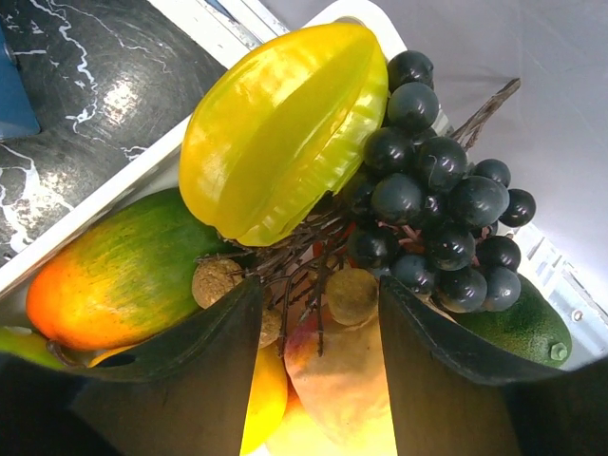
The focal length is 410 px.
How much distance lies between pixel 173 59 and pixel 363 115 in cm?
13.2

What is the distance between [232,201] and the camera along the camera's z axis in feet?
0.501

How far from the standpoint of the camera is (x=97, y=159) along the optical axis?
222mm

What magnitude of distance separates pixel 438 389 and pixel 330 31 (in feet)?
0.409

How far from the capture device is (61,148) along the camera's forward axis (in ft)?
0.709

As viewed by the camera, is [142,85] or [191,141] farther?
[142,85]

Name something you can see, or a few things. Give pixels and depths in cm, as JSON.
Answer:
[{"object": "mango", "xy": [121, 275], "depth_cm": 18.1}, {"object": "yellow star fruit", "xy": [282, 133], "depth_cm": 14.4}, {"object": "avocado", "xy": [520, 328], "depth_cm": 17.1}]

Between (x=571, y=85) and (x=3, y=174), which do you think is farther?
(x=3, y=174)

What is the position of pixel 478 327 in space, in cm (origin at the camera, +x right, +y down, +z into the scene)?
(7.8, 4.4, 17.8)

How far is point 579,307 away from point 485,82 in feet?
0.912

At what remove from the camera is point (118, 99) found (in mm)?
221

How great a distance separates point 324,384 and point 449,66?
0.162 meters

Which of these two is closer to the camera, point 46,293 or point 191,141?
point 191,141

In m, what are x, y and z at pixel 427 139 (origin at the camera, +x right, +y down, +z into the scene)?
(0.044, -0.031, 0.144)

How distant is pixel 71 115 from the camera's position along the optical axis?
8.48 inches

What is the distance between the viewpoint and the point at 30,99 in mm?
208

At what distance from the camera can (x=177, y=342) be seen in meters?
0.087

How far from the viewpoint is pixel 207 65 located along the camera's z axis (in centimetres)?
23.4
